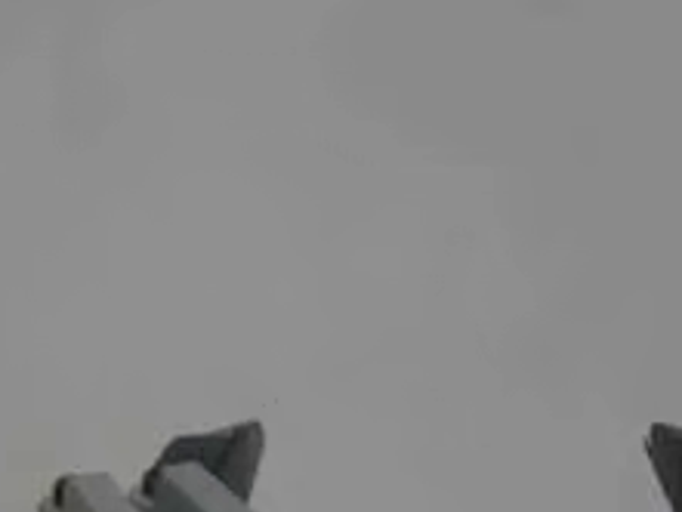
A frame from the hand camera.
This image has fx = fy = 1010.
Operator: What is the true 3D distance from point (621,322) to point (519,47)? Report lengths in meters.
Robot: 0.115
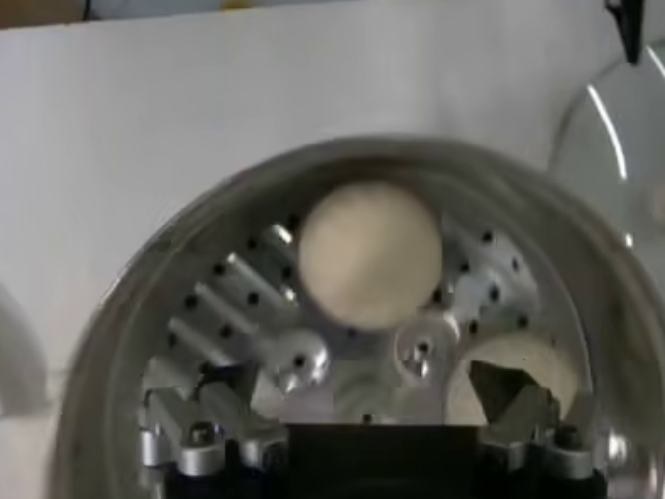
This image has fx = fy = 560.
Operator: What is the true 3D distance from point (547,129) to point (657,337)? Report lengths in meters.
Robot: 0.267
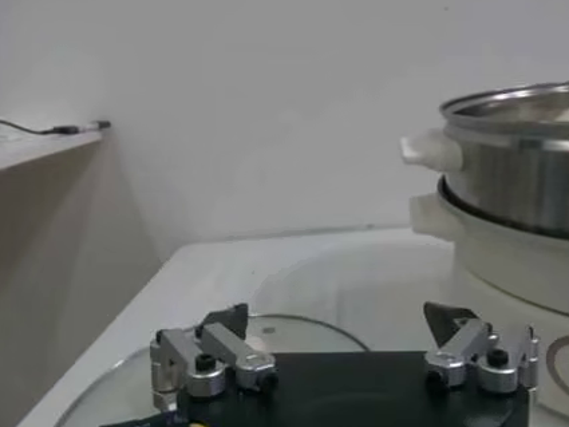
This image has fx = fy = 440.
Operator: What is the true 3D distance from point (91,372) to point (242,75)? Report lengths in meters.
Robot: 0.452
